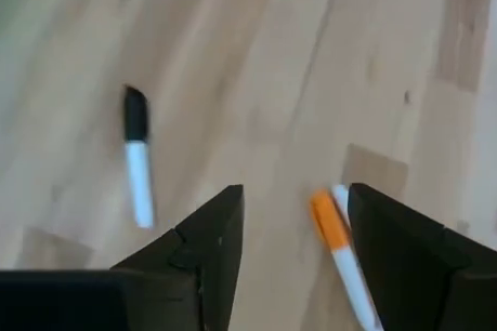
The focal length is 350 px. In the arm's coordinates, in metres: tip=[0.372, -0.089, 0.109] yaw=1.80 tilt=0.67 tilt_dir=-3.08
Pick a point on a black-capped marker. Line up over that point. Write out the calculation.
Black-capped marker: at (136, 154)
Going straight down, the gripper lands at: (259, 227)
Error right in the image ≈ -0.076 m
Error up in the image ≈ 0.041 m
Image right, in the arm's axes = (cos(yaw), sin(yaw)) = (cos(1.80), sin(1.80)) = (-0.227, 0.974)
Image up, in the arm's axes = (-sin(yaw), cos(yaw)) = (-0.974, -0.227)
Move = error right × image right + error up × image up = -0.076 × (-0.227, 0.974) + 0.041 × (-0.974, -0.227) = (-0.023, -0.083) m
Goal = tip + move = (0.372, -0.089) + (-0.023, -0.083) = (0.349, -0.172) m
Length of the move = √((-0.023)² + (-0.083)²) = 0.086 m
Lined up before the move (within 0.02 m)? 0.086 ≥ 0.02, so no
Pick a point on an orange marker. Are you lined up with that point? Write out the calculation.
Orange marker: at (336, 240)
Going straight down, the gripper lands at: (259, 227)
Error right in the image ≈ 0.048 m
Error up in the image ≈ -0.008 m
Image right, in the arm's axes = (cos(yaw), sin(yaw)) = (cos(1.80), sin(1.80)) = (-0.227, 0.974)
Image up, in the arm's axes = (-sin(yaw), cos(yaw)) = (-0.974, -0.227)
Move = error right × image right + error up × image up = 0.048 × (-0.227, 0.974) + (-0.008) × (-0.974, -0.227) = (-0.003, 0.049) m
Goal = tip + move = (0.372, -0.089) + (-0.003, 0.049) = (0.369, -0.040) m
Length of the move = √((-0.003)² + 0.049²) = 0.049 m
Lined up (within 0.02 m)? 0.049 ≥ 0.02, so no
